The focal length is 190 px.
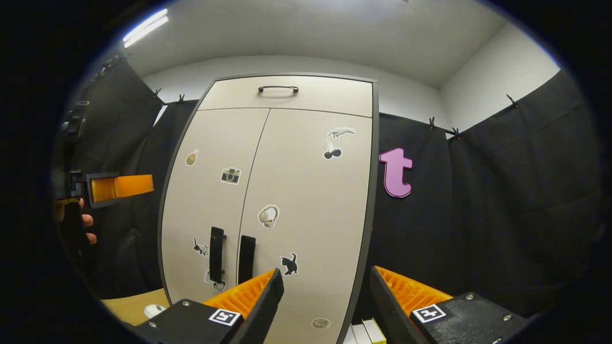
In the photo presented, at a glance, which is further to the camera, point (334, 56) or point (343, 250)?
point (334, 56)

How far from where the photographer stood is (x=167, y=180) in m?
0.435

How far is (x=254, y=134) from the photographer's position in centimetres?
44.6

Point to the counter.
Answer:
[126,310]

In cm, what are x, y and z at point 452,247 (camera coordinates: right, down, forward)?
(74.3, 42.9, 64.0)

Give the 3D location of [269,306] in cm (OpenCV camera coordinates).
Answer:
(-2.9, 10.8, 9.7)

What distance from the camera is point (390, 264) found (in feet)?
2.206

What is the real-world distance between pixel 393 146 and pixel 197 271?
103.2 cm

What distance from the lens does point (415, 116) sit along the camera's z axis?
4.987ft

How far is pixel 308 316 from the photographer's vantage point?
11.51 inches

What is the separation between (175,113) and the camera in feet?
2.988

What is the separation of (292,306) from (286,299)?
27 mm

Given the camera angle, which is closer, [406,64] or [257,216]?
[257,216]

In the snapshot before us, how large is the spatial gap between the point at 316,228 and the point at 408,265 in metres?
0.650

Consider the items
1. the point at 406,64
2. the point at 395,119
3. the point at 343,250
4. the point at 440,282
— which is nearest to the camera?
the point at 343,250

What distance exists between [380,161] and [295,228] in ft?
2.182

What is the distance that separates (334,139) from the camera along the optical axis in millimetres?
419

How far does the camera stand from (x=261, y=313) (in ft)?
0.261
